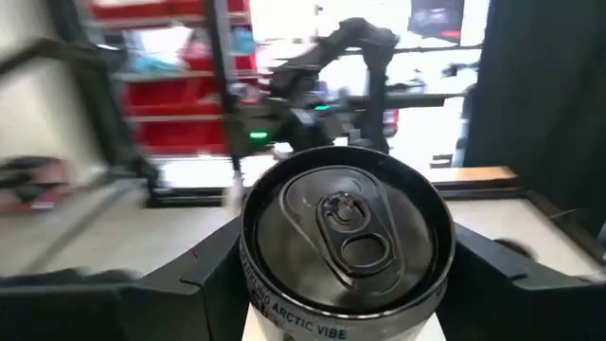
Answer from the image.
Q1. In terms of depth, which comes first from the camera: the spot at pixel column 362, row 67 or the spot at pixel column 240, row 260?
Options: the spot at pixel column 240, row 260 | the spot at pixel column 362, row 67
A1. the spot at pixel column 240, row 260

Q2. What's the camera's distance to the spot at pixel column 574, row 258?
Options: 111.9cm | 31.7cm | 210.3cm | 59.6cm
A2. 59.6cm

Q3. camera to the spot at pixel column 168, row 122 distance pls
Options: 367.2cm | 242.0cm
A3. 242.0cm

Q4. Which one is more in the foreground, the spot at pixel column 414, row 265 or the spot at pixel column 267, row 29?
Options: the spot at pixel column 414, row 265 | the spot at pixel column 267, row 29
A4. the spot at pixel column 414, row 265

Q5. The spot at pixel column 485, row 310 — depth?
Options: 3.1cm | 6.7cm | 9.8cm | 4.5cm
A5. 6.7cm

